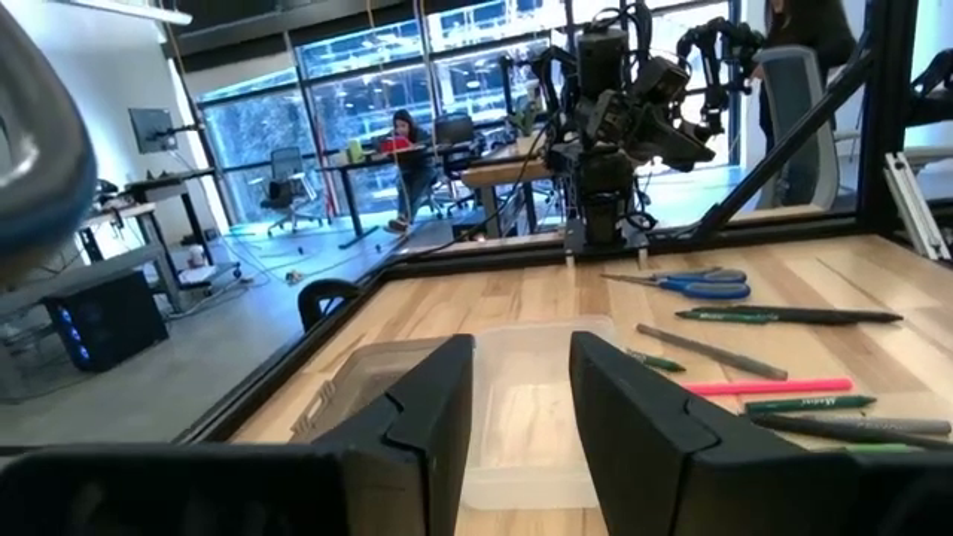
Question: Would turning the camera left swing it toward or away from the green pen at pixel (855, 401)?
Answer: Away from

Question: From the camera's view, to sweep the pink marker at pixel (828, 384) away from the gripper, do you sweep to the left?
Answer: No

Question: To turn away from the pink marker at pixel (828, 384), should the wrist camera pan left or right?
Answer: Left

